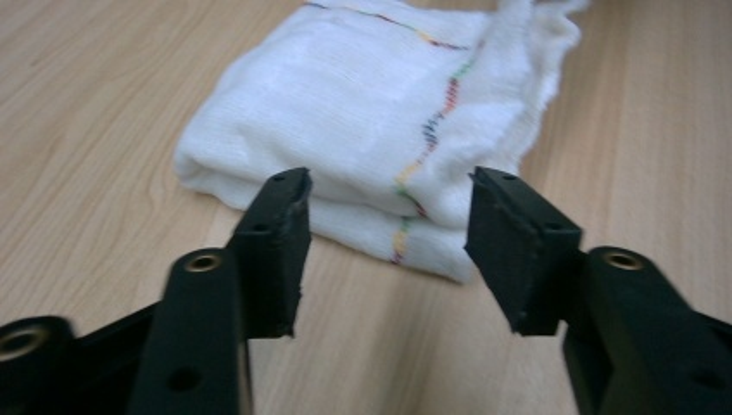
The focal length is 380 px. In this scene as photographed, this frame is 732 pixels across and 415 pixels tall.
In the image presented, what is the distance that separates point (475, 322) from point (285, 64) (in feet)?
0.429

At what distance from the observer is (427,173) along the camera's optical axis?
0.459 feet

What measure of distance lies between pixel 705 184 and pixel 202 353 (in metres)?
0.200

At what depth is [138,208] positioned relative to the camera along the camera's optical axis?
17.7 centimetres

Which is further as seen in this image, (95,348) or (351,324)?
(351,324)

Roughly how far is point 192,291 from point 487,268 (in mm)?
69

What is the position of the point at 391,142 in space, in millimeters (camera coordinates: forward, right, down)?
(147, 10, -26)

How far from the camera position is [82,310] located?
15.5 centimetres

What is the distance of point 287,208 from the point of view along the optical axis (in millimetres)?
83

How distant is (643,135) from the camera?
172 mm

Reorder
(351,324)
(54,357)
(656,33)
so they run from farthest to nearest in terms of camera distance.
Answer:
1. (656,33)
2. (351,324)
3. (54,357)

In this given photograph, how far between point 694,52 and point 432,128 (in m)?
0.158

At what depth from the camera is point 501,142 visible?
0.486 ft

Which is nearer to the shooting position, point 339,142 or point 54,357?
point 54,357

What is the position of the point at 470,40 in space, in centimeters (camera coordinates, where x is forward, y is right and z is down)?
(18.3, 5.1, -8.2)

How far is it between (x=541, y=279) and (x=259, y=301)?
5.9 centimetres

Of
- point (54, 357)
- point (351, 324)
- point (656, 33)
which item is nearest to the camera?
point (54, 357)

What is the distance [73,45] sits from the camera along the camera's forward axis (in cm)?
24.2

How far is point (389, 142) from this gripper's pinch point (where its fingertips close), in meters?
0.045

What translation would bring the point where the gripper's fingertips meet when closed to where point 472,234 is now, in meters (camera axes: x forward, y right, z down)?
(-0.004, 0.025, 0.012)

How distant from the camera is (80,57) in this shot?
236 millimetres

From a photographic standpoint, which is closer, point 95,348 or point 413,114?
point 95,348

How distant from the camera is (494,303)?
14.2 cm

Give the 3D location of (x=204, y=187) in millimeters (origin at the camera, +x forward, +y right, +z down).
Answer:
(171, -74, -9)

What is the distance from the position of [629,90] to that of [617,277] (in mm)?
162

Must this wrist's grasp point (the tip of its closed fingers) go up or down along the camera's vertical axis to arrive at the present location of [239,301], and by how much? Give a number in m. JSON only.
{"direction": "down", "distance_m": 0.021}

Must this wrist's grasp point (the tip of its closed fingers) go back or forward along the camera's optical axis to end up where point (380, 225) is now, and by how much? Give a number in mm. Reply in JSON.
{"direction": "forward", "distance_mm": 46}
